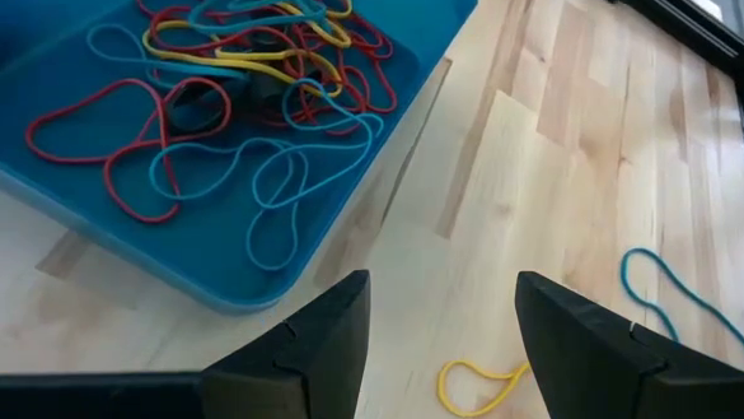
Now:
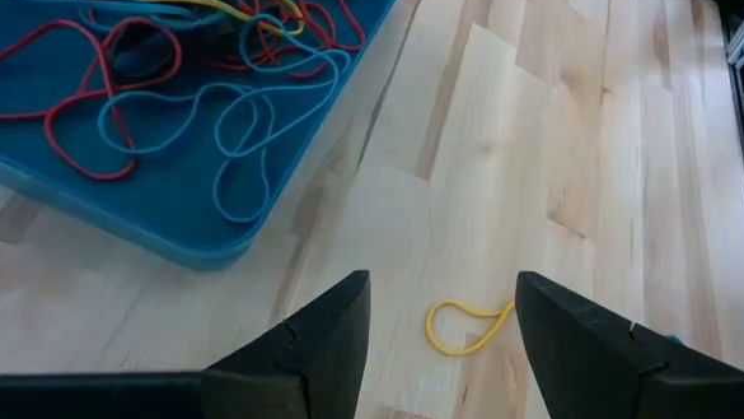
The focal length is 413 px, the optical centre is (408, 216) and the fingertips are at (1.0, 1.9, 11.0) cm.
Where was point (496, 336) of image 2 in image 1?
[507, 399]
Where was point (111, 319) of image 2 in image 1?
[140, 357]
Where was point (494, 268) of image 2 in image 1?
[507, 329]
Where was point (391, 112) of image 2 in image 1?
[416, 172]
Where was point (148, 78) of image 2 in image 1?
[198, 131]
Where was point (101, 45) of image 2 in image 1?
[162, 100]
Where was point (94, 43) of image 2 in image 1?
[156, 99]
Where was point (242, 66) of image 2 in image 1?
[282, 123]
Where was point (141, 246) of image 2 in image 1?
[176, 288]
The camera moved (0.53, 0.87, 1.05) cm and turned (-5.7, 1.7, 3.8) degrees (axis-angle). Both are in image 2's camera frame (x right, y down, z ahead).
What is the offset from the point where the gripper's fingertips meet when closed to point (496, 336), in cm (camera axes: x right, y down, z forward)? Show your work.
Match in image 1: (507, 399)
Lens distortion: small
With the camera's turn undone = (507, 399) rotated by (5.7, -1.7, -3.8) degrees = (501, 345)
Disparity in y = 345 - 336 = 9 px, too small to triangulate
Depth by eye ≈ 23.8 cm
Right of the camera = (x - centre x) × depth / focal length = (496 - 408) × 23.8 / 413 = 5.1 cm
Down from the camera = (y - centre y) × depth / focal length = (336 - 216) × 23.8 / 413 = 6.9 cm
Offset = (right, down, depth) - fingertips = (5.1, 6.9, 23.8) - (1.0, 1.9, 11.0) = (4.1, 5.0, 12.8) cm
Between the fingers? no
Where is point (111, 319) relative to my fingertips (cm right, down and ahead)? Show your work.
Match in image 1: (140, 357)
Lens distortion: small
With the camera's turn undone = (140, 357) rotated by (5.7, -1.7, -3.8) degrees = (139, 332)
Disparity in x = 139 - 111 = 28 px
Pixels from centre = 139 - 408 = -269 px
Depth = (focal length × move right - pixels from centre × move ahead) / disparity = (413 × 0.53 - (-269) × 1.05) / 28 = (218.89 - (-282.45)) / 28 = 501.34 / 28 = 17.9 cm
Right of the camera = (x - centre x) × depth / focal length = (111 - 408) × 17.9 / 413 = -12.9 cm
Down from the camera = (y - centre y) × depth / focal length = (319 - 216) × 17.9 / 413 = 4.5 cm
Offset = (right, down, depth) - fingertips = (-12.9, 4.5, 17.9) - (1.0, 1.9, 11.0) = (-13.9, 2.6, 6.9) cm
Between the fingers? no
